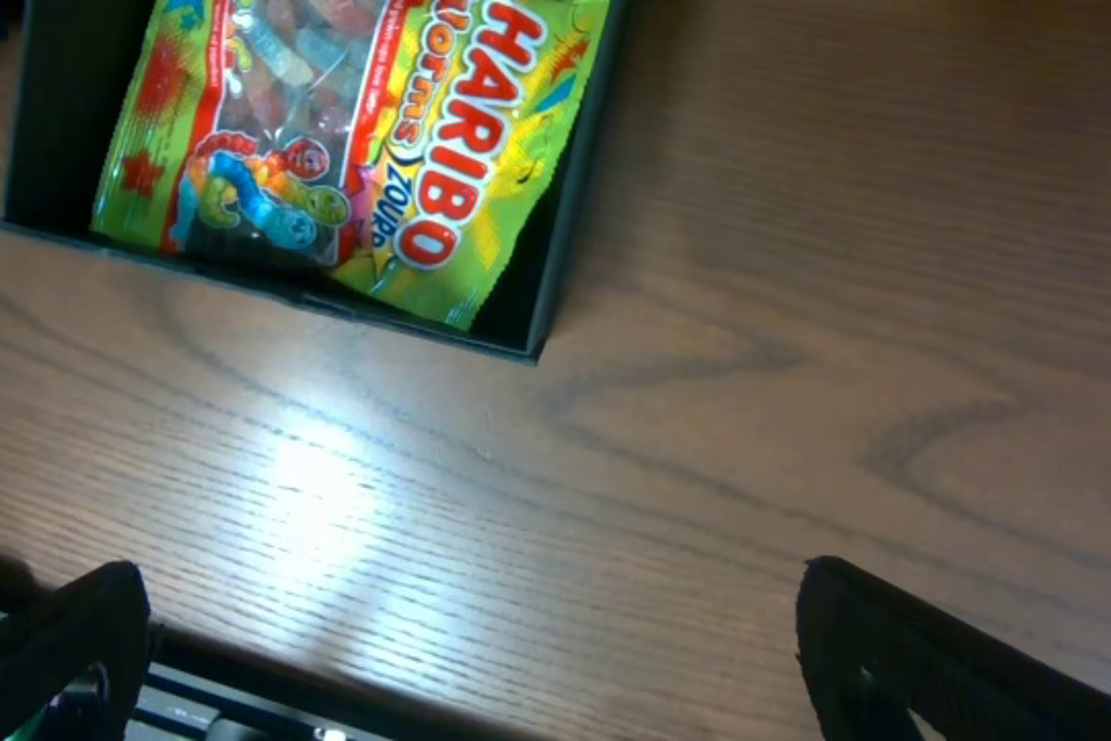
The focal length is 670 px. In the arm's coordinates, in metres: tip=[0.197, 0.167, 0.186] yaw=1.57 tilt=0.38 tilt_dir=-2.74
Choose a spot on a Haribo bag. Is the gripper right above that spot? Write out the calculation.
Haribo bag: at (342, 130)
Where the gripper would land: (535, 410)
Offset right in the image ≈ -0.077 m
Offset up in the image ≈ 0.114 m
Image right, in the arm's axes = (cos(yaw), sin(yaw)) = (cos(1.57), sin(1.57)) = (0.001, 1.000)
Image up, in the arm's axes = (-sin(yaw), cos(yaw)) = (-1.000, 0.001)
Move = offset right · image right + offset up · image up = -0.077 · (0.001, 1.000) + 0.114 · (-1.000, 0.001) = (-0.114, -0.077) m
New position = tip + move = (0.197, 0.167) + (-0.114, -0.077) = (0.083, 0.090) m
Length of the move = √((-0.114)² + (-0.077)²) = 0.138 m
Lined up (within 0.02 m)? 0.138 ≥ 0.02, so no
